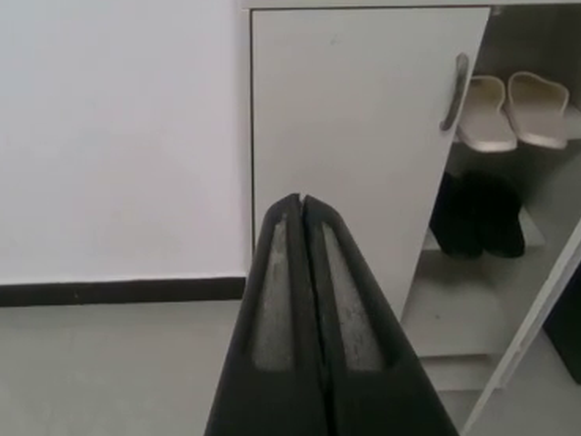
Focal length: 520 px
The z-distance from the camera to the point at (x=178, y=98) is 0.758 metres.
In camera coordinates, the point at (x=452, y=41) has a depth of 0.488 metres.
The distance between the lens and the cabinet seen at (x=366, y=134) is 0.541 metres.
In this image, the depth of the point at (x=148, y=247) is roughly 0.943 metres.
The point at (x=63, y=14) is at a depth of 0.666 metres.
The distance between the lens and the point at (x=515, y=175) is 0.845 metres.
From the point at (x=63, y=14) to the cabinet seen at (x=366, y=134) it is 0.433 metres.
